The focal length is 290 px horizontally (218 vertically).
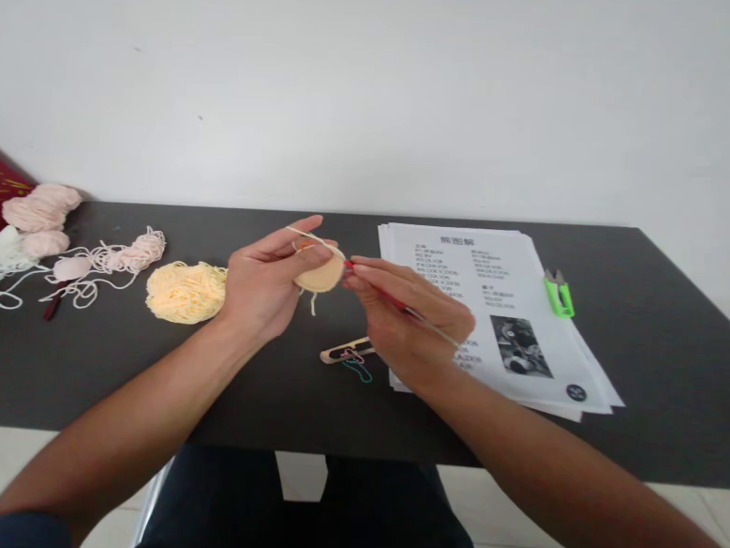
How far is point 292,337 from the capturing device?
37.6 centimetres

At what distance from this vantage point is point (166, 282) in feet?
0.96

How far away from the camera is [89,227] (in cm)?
39.2

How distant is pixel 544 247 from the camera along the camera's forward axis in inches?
22.55

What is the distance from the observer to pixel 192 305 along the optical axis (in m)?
0.29

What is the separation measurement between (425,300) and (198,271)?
266mm

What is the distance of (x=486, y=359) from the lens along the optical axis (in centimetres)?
39.0

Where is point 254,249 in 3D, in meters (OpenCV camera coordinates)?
(-0.097, -0.028, 0.239)

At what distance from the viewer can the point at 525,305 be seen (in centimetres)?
45.0

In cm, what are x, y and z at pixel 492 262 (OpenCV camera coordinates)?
(17.6, -2.6, 48.5)

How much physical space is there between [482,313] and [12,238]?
669 mm

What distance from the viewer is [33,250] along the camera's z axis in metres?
0.28

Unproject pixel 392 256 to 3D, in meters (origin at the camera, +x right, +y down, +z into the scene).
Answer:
(0.037, -0.036, 0.451)

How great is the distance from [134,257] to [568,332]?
1.856 feet

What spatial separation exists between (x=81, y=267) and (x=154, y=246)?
0.372 feet

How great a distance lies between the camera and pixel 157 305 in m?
0.28

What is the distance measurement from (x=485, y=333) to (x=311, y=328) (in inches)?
8.23
